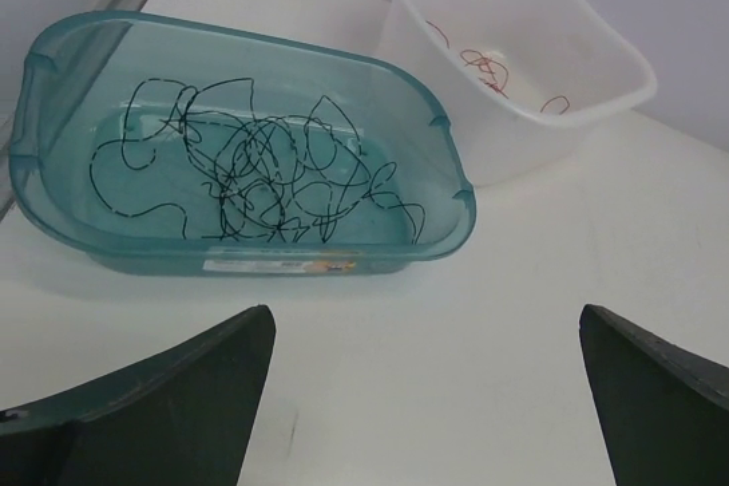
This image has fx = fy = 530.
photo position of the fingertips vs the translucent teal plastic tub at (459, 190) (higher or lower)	lower
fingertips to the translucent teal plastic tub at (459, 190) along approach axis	0.296 m
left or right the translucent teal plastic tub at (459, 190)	right
